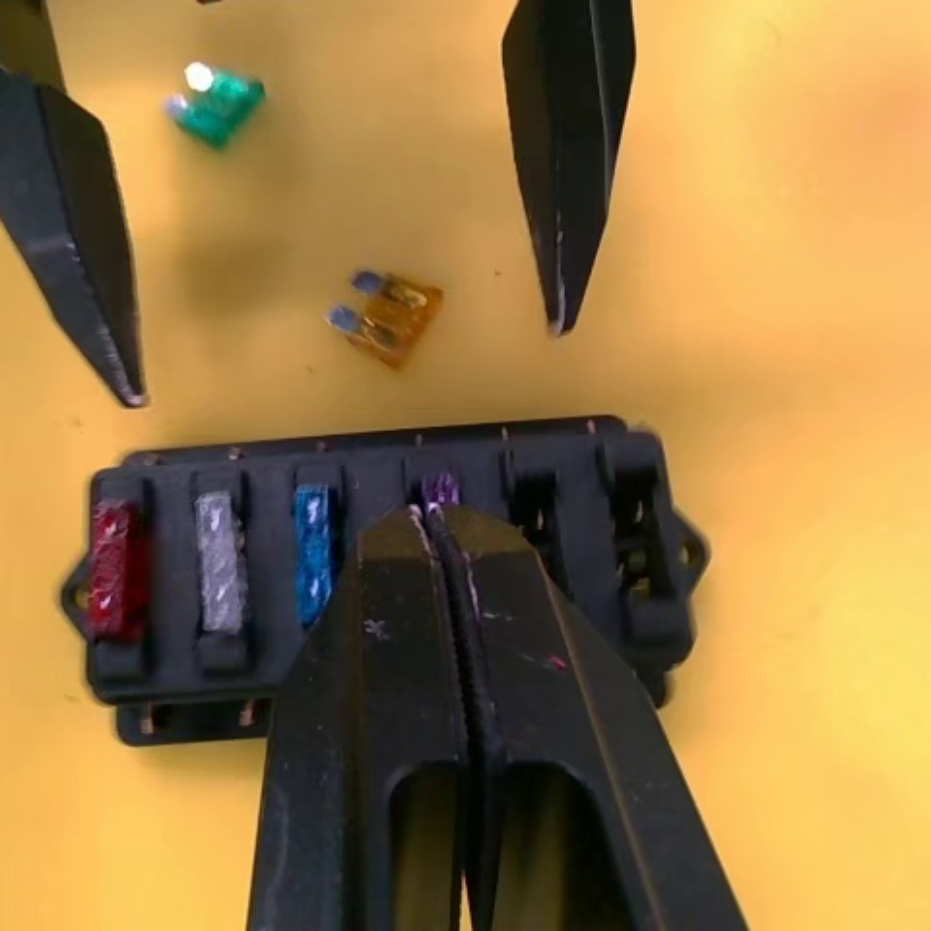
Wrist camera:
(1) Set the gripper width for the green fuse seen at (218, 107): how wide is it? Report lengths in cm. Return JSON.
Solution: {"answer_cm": 1.5}
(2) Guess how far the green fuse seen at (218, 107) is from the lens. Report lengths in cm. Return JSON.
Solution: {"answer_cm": 16.1}
